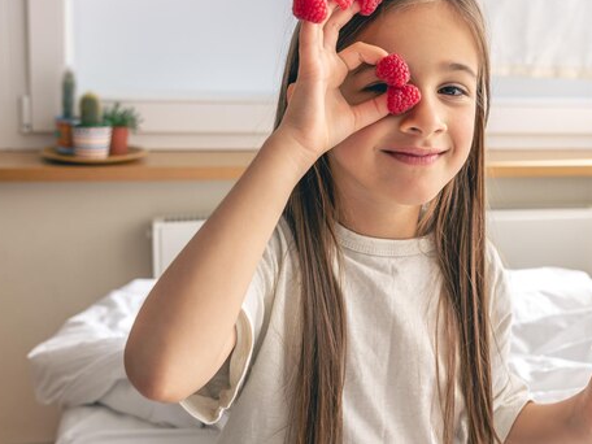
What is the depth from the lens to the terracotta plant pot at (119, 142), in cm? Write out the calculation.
Opposite edges: (120, 126), (118, 155)
Physical size across the line of sight ~ 6.5 cm
Size in the image = sqrt((120 - 118)**2 + (155 - 126)**2) = 29 px
Focal length ~ 1010 px
Depth = focal length * physical size / size in the image = 1010 * 6.5 / 29 = 226.4 cm
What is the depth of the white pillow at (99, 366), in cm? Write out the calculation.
Opposite edges: (28, 354), (204, 427)
Physical size across the line of sight ~ 30.0 cm
Size in the image = sqrt((204 - 28)**2 + (427 - 354)**2) = 191 px
Depth = focal length * physical size / size in the image = 1010 * 30.0 / 191 = 158.6 cm
